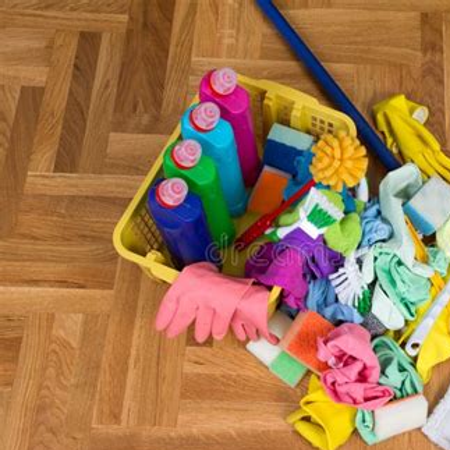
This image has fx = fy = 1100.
Prompt: Kindly provide the distance between the yellow cleaning cloth at pixel (442, 325) and the pink rubber glove at pixel (212, 305).
Options: 0.40 meters | 0.20 meters | 0.28 meters
Response: 0.40 meters

Prompt: Let me know the depth of the pink plastic bottle at pixel (234, 116).
Options: 2.76 meters | 1.68 meters
Response: 1.68 meters

Prompt: is the yellow plastic basket at pixel (264, 114) closer than 1.2 meters to the camera
Options: No | Yes
Response: No

Prompt: How far back from the lens is the pink rubber glove at pixel (212, 305)?
Options: 3.13 meters | 5.81 meters | 1.69 meters
Response: 1.69 meters

Prompt: Which object, pixel (153, 36) or pixel (326, 355), has more distance to the camera?
Options: pixel (153, 36) | pixel (326, 355)
Response: pixel (153, 36)

Prompt: In this picture, how far from the camera is the yellow cleaning cloth at pixel (442, 325)?
Options: 1.84 meters | 1.12 meters
Response: 1.84 meters

Prompt: Could you work out the distance between the yellow plastic basket at pixel (264, 114) and the pink plastic bottle at pixel (234, 116)?
Options: 0.64 meters | 0.19 meters | 0.29 meters | 0.43 meters
Response: 0.19 meters

Prompt: depth from camera for pixel (347, 378)
Options: 6.23 meters | 0.91 meters | 3.27 meters | 1.72 meters
Response: 1.72 meters

